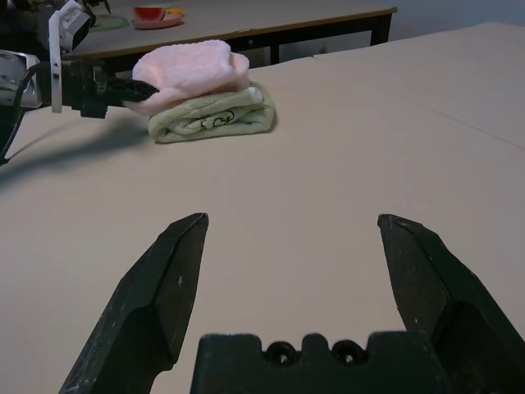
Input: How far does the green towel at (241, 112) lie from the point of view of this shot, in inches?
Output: 19.6 in.
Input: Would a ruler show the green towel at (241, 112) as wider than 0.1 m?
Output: No.
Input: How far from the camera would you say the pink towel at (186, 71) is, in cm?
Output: 48.6 cm.
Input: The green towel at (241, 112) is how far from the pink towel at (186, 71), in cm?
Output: 10.2 cm.
